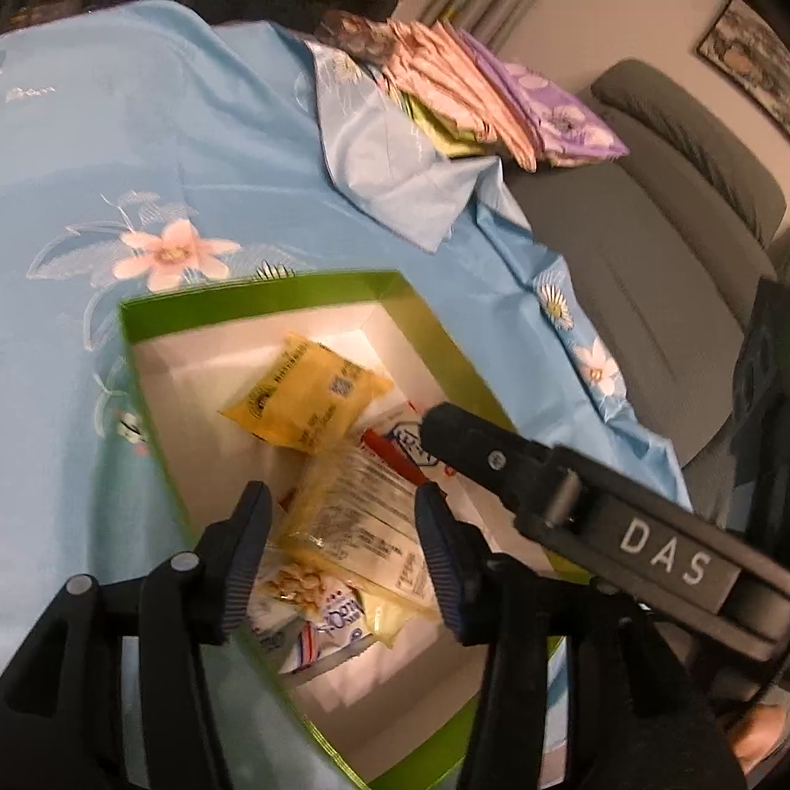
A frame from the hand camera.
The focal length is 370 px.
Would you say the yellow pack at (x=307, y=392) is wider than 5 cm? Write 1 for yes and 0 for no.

1

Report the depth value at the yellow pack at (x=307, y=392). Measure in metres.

0.220

